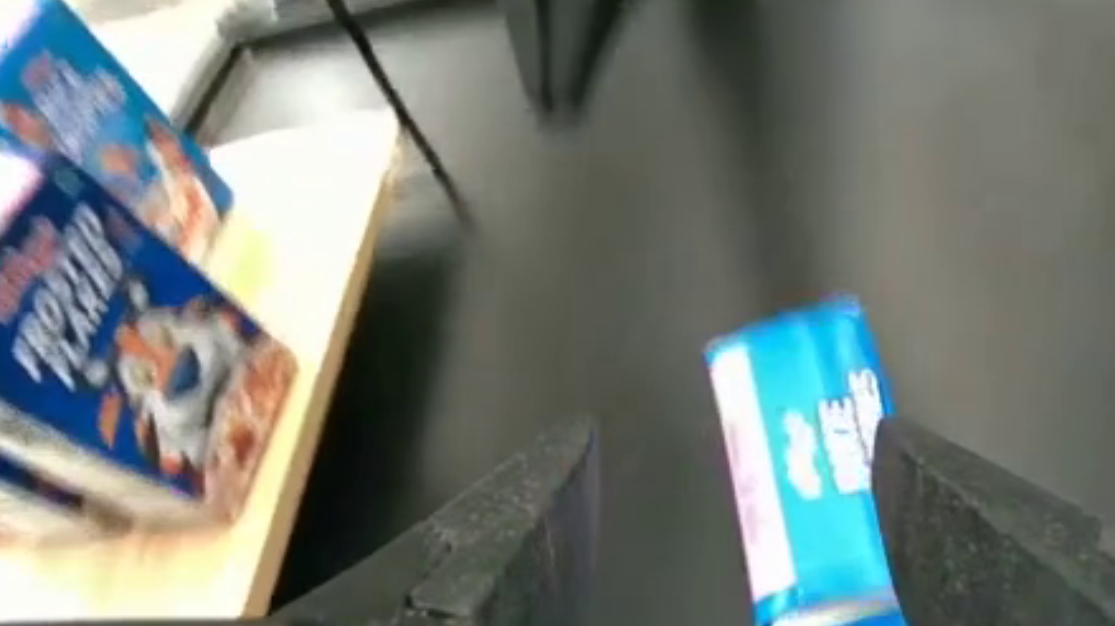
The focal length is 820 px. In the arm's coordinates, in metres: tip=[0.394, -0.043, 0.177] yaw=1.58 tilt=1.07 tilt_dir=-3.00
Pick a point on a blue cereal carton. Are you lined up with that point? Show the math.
Blue cereal carton: pixel (6, 74)
Spot straight below the gripper: (789, 594)
Gap right in the picture: about -0.270 m
Gap up in the picture: about 0.209 m
Picture right, in the arm's axes = (cos(yaw), sin(yaw)) = (cos(1.58), sin(1.58)) = (-0.009, 1.000)
Picture up, in the arm's axes = (-sin(yaw), cos(yaw)) = (-1.000, -0.009)
Move = gap right * picture right + gap up * picture up = -0.270 * (-0.009, 1.000) + 0.209 * (-1.000, -0.009) = (-0.207, -0.272) m
Goal = tip + move = (0.394, -0.043) + (-0.207, -0.272) = (0.187, -0.315) m
Distance to move = sqrt((-0.207)^2 + (-0.272)^2) = 0.342 m
Lined up (within 0.02 m)? 0.342 >= 0.02, so no
